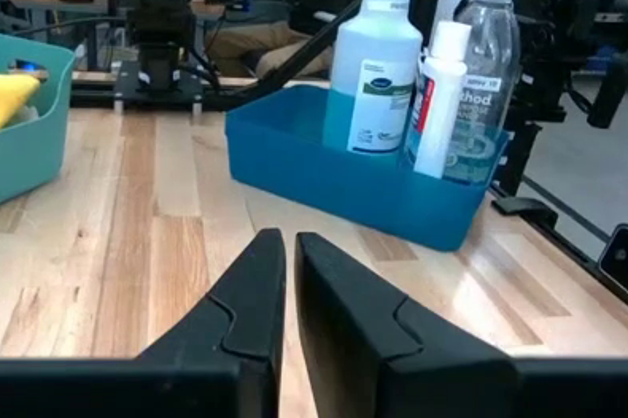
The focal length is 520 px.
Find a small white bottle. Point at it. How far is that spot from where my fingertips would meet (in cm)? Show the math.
Where the fingertips would meet: at (294, 255), depth ≈ 11.0 cm
Small white bottle: at (442, 70), depth ≈ 42.2 cm
Ahead = object depth - fingertip depth = 42.2 - 11.0 = 31.2 cm
Right of the fingertips ≈ 15.1 cm
Down from the fingertips ≈ -9.7 cm
Straight-line distance = √(ahead² + right² + down²) = √(31.2² + 15.1² + (-9.7)²) = 36.0 cm
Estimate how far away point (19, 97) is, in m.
0.504
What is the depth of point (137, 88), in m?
0.720
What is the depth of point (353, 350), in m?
0.068
